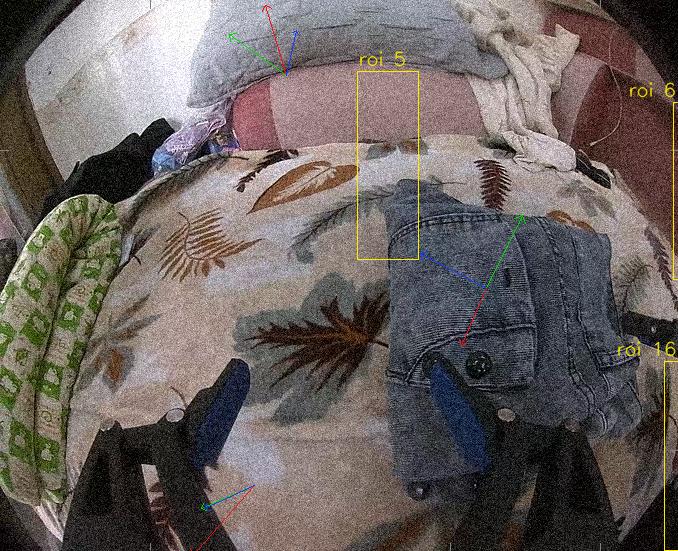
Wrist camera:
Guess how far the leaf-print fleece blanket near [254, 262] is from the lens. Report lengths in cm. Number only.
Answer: 26.7
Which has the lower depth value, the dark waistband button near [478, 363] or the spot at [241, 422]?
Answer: dark waistband button near [478, 363]
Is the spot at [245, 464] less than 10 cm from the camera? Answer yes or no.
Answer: No.
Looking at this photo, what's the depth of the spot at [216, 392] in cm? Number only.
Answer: 8.2
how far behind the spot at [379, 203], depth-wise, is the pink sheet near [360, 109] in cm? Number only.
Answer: 9.4
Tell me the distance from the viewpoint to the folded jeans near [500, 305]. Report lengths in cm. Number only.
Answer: 12.3
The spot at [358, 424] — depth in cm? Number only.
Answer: 15.8
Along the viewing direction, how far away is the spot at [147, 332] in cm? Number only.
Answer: 22.3
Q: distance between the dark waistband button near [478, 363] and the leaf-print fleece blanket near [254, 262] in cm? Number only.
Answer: 23.1
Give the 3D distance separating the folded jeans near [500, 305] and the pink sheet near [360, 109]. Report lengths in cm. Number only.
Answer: 44.5
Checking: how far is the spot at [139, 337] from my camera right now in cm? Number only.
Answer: 22.0
